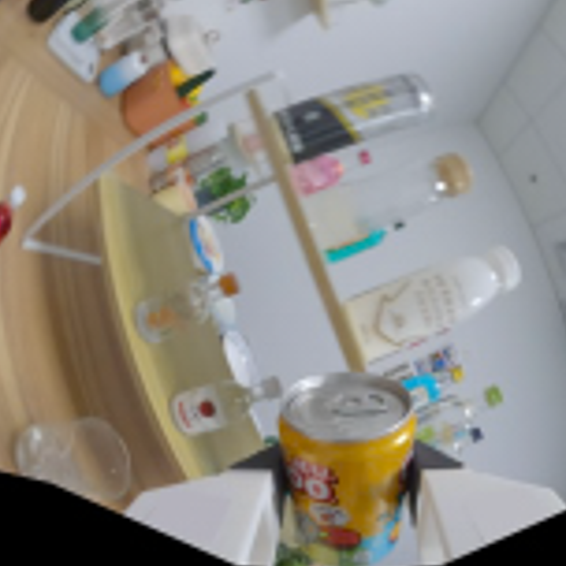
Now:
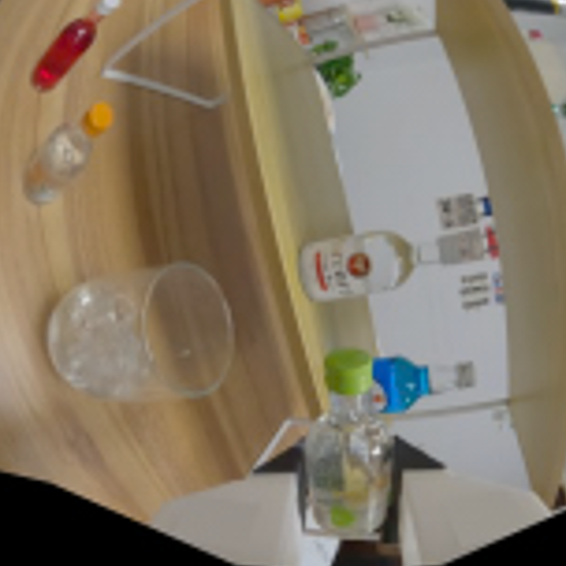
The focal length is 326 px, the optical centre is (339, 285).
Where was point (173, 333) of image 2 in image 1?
[96, 461]
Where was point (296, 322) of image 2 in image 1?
[173, 452]
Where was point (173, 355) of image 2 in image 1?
[99, 476]
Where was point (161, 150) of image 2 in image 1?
[74, 312]
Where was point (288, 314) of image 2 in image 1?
[167, 447]
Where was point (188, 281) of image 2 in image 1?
[96, 427]
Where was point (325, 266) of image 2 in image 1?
[187, 411]
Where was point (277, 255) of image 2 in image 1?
[151, 406]
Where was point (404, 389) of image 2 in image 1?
hidden
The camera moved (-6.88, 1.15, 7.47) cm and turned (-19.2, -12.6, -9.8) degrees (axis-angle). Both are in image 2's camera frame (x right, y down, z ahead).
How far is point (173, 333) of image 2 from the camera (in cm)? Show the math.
Match in image 1: (96, 461)
Lens distortion: too large to triangulate
Estimated depth ≈ 17.5 cm
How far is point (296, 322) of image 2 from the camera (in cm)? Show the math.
Match in image 1: (173, 452)
Lens distortion: too large to triangulate
Estimated depth ≈ 18.9 cm
